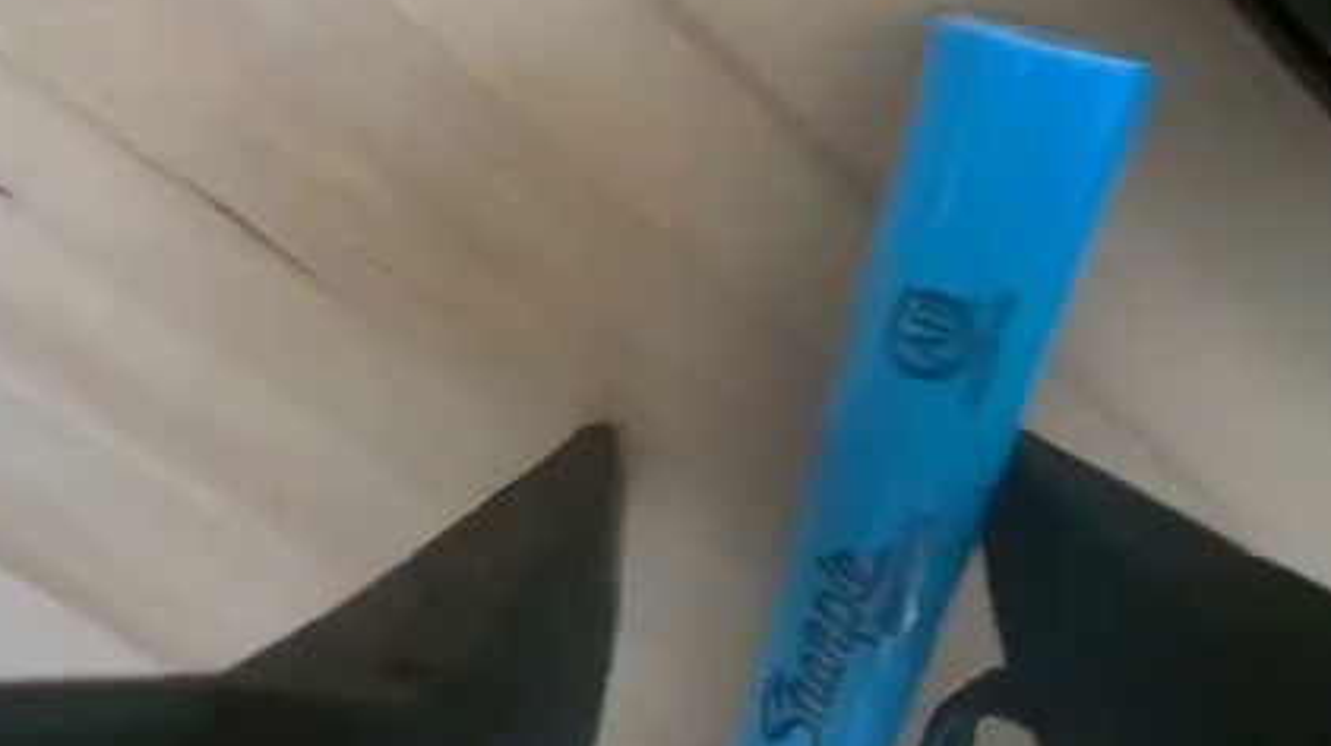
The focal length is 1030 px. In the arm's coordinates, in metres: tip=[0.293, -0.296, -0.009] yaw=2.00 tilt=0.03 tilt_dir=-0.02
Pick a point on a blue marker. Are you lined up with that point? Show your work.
Blue marker: pixel (937, 406)
Spot straight below the gripper: (810, 470)
Gap right in the picture ≈ 0.007 m
Gap up in the picture ≈ 0.019 m
Picture right, in the arm's axes = (cos(yaw), sin(yaw)) = (cos(2.00), sin(2.00)) = (-0.416, 0.909)
Picture up, in the arm's axes = (-sin(yaw), cos(yaw)) = (-0.909, -0.416)
Move = gap right × picture right + gap up × picture up = 0.007 × (-0.416, 0.909) + 0.019 × (-0.909, -0.416) = (-0.020, -0.002) m
New position = tip + move = (0.293, -0.296) + (-0.020, -0.002) = (0.273, -0.298) m
Distance to move = √((-0.020)² + (-0.002)²) = 0.02010 m
Lined up (within 0.02 m)? 0.02010 ≥ 0.02, so no
